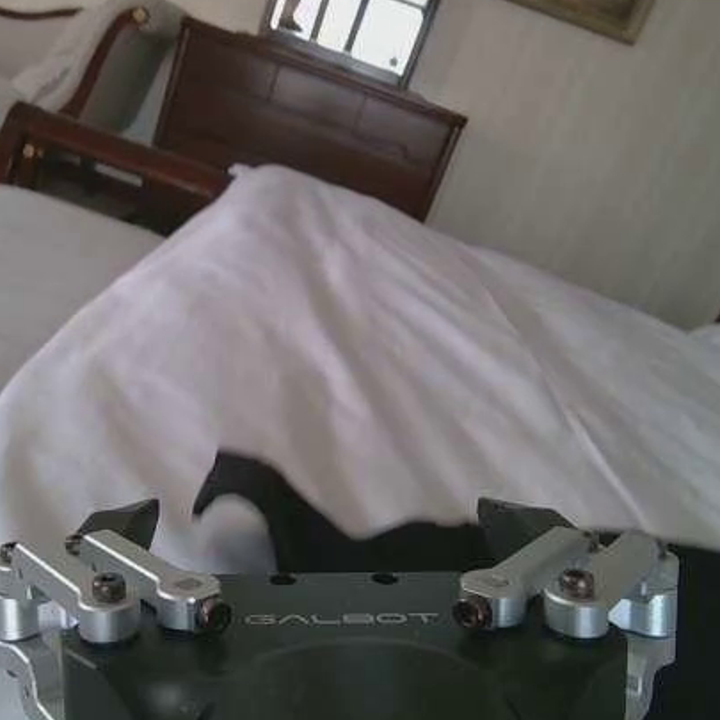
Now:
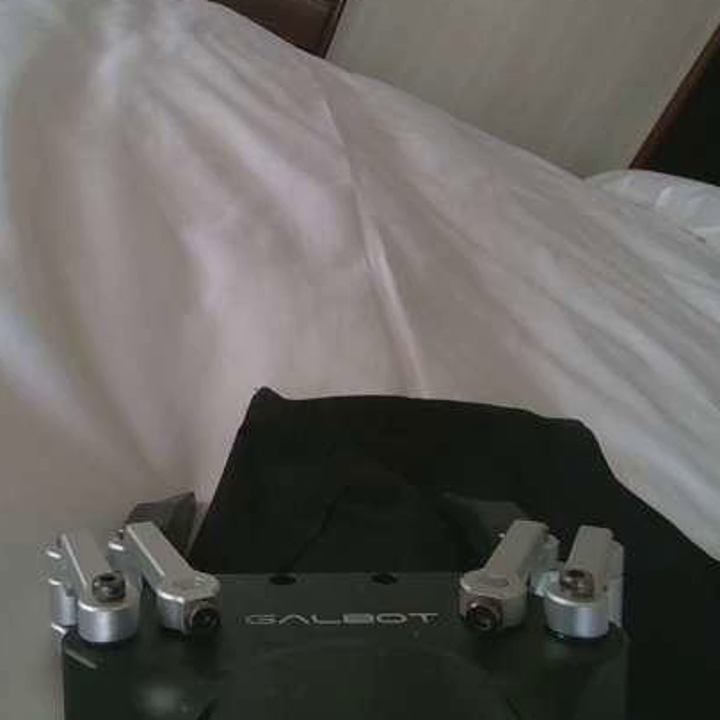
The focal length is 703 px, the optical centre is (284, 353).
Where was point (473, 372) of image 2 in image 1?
[675, 523]
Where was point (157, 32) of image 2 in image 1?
[347, 237]
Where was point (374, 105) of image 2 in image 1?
[513, 285]
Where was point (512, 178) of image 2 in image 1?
[643, 349]
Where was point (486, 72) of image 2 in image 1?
[575, 222]
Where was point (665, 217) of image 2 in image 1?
out of view
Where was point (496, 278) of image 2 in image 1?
[661, 446]
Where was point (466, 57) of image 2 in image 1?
[555, 210]
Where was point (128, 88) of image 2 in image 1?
[359, 296]
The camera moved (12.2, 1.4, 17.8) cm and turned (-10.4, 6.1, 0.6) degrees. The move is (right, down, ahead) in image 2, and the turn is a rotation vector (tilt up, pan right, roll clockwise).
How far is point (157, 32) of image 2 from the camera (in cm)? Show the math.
Match in image 1: (347, 237)
Lens distortion: small
Corrected for the turn = (347, 237) rotated by (10.4, -6.1, -0.6) degrees = (271, 101)
Shift in x = 271 − 157 = 114 px
Pixels from centre = 271 − 284 = -13 px
Depth = (focal length × move right − pixels from centre × move ahead) / shift = (703 × 12.2 − (-13) × 17.8) / 114 = (8576.6 − (-231.4)) / 114 = 8808 / 114 = 77.3 cm
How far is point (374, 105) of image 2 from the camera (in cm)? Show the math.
Match in image 1: (513, 285)
Lens distortion: small
Corrected for the turn = (513, 285) rotated by (10.4, -6.1, -0.6) degrees = (438, 154)
Shift in x = 438 − 374 = 64 px
Pixels from centre = 438 − 284 = 154 px
Depth = (focal length × move right − pixels from centre × move ahead) / shift = (703 × 12.2 − 154 × 17.8) / 64 = (8576.6 − 2741.2) / 64 = 5835.4 / 64 = 91.2 cm
